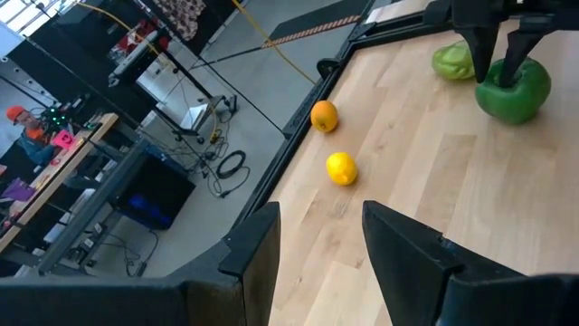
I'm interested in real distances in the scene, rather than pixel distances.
The distance separating the spot at (x=339, y=37) and the spot at (x=400, y=85) is roughly 2.7 m.
The depth of the spot at (x=34, y=162) is 3.2 m.
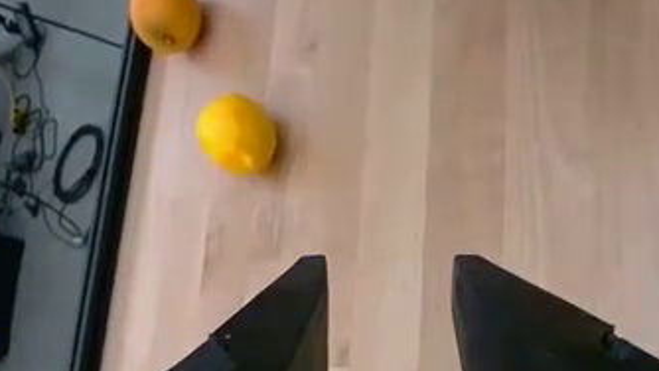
The distance separating the spot at (x=259, y=358) and the spot at (x=225, y=227) is roughly 0.4 m.
The depth of the spot at (x=225, y=227) is 0.5 m.
